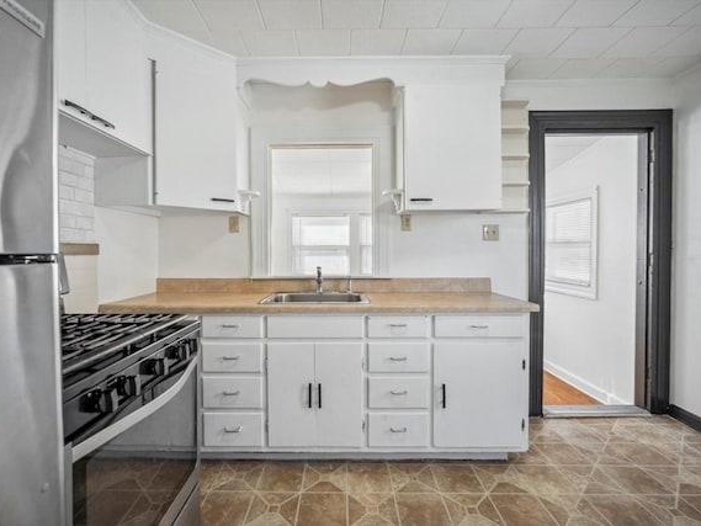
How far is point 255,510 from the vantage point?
1.53 m

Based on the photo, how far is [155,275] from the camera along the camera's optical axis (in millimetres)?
2331

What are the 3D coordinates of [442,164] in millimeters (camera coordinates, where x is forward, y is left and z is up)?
(2083, -556, 595)

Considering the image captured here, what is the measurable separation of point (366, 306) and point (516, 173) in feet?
4.78

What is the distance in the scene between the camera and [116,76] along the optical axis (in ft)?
5.10

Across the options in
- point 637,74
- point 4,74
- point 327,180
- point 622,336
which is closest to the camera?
point 4,74

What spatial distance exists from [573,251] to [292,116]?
2974mm

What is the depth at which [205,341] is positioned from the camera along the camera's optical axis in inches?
70.4

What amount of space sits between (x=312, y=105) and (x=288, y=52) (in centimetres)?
41

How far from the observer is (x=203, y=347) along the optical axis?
5.86ft

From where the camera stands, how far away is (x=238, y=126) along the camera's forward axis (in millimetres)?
2095

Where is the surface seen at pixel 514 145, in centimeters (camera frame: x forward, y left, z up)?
(235, -111, 79)

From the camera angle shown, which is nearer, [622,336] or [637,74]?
[637,74]

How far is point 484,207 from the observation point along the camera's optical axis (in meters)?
2.11

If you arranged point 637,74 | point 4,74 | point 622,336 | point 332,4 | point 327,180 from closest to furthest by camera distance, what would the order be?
point 4,74, point 332,4, point 637,74, point 622,336, point 327,180

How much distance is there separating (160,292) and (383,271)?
1540mm

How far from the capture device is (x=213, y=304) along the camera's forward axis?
1.81 meters

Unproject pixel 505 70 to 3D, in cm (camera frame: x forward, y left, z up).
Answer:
(229, -103, 127)

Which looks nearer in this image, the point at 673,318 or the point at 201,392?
the point at 201,392

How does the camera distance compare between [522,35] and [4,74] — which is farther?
[522,35]

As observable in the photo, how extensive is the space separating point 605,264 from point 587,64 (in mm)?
1670

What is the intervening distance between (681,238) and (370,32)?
2.46 m

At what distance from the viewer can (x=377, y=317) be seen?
5.99 ft
